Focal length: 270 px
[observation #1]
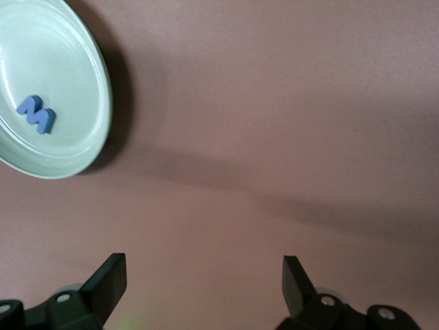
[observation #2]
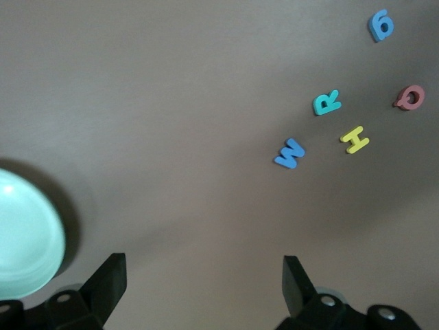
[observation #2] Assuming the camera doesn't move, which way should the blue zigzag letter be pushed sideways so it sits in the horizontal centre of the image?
Left

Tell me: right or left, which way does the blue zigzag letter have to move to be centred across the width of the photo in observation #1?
Right

